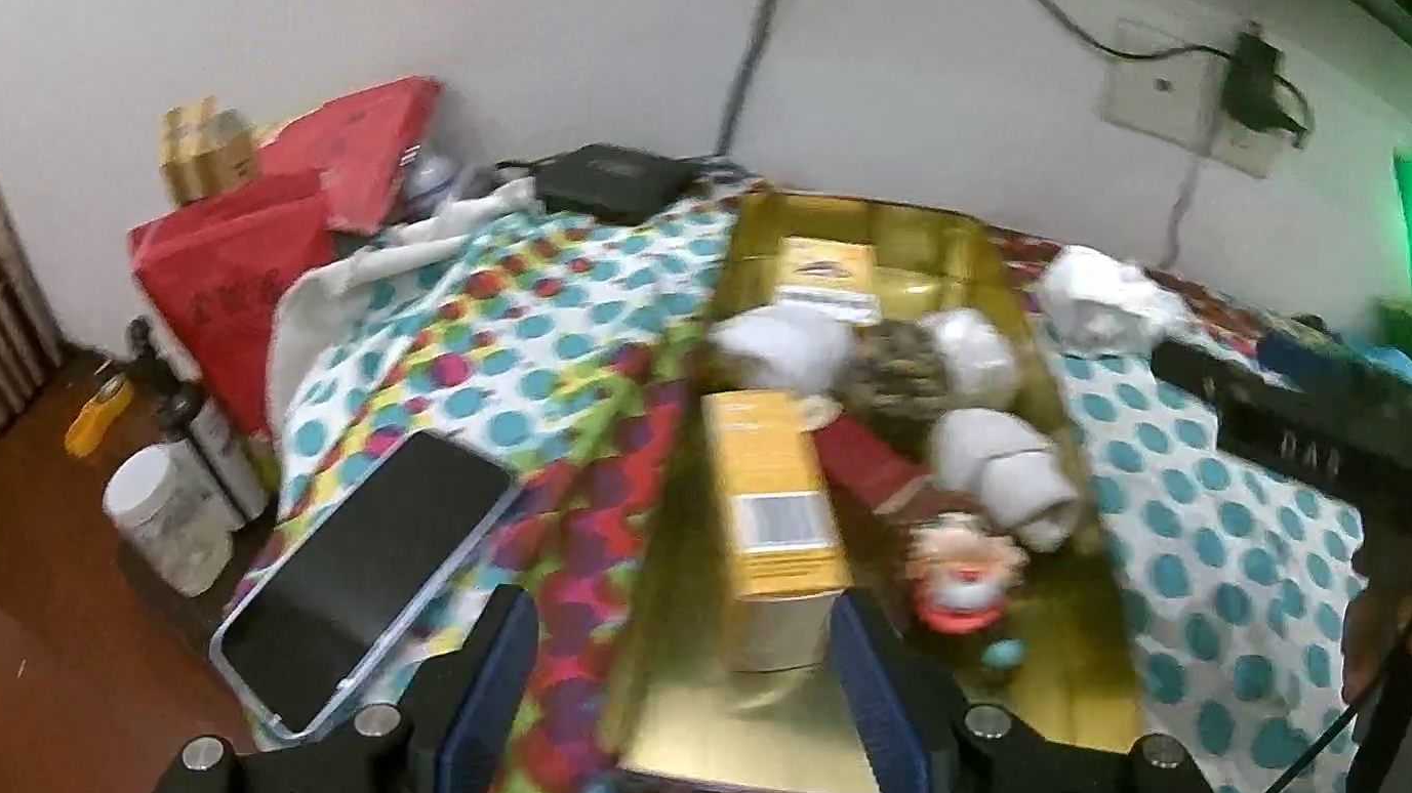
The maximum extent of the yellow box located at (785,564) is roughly 3.8 inches.
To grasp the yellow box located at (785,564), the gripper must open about 1.4 inches.
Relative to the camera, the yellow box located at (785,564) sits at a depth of 6.9 inches.
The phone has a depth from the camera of 8.3 inches.
